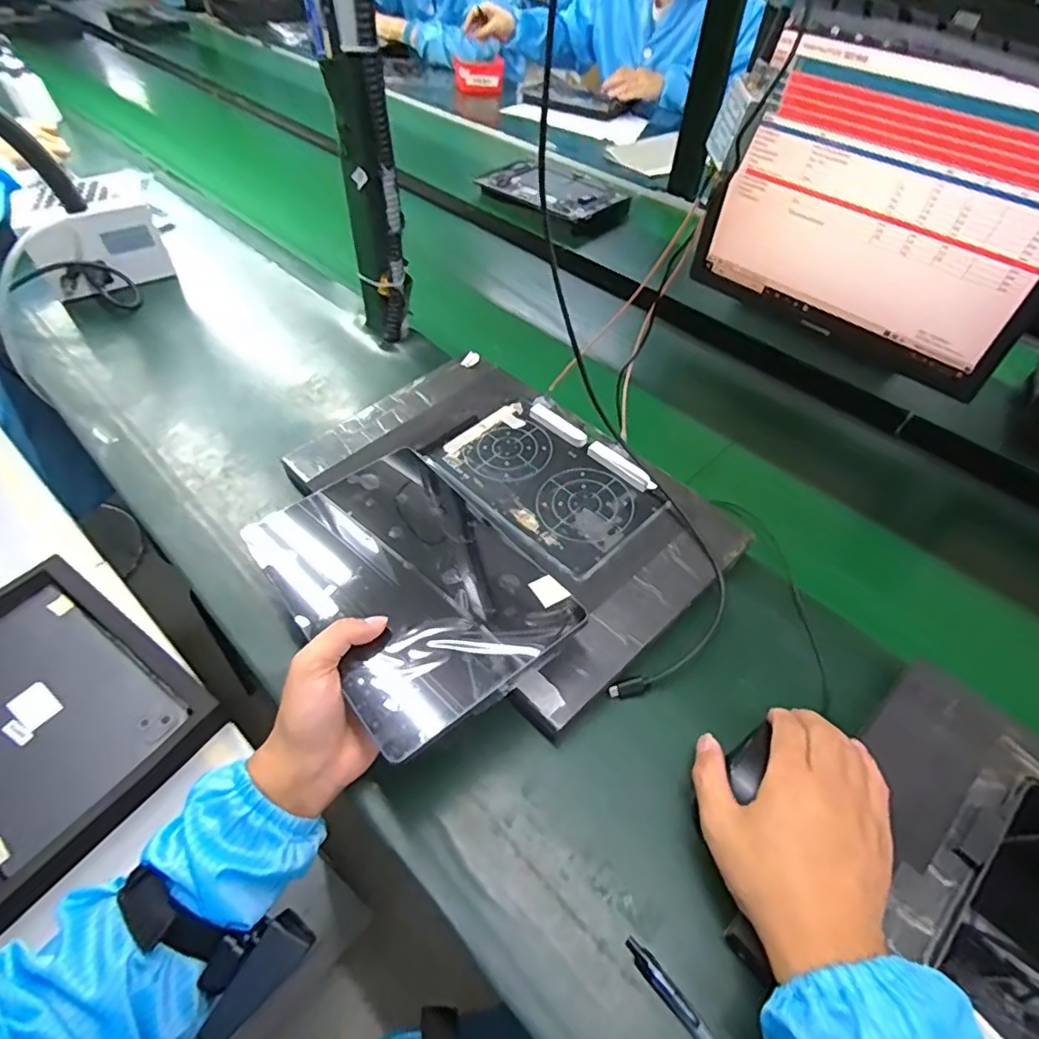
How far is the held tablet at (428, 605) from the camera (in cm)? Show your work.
Edge pixels: (347, 476), (496, 699)
Real size ≈ 20.8 cm
Size in the image = √((496 − 347)² + (699 − 476)²) = 268 px
Focal length ≈ 600 px
Depth = focal length × real size / size in the image = 600 × 20.8 / 268 = 46.6 cm
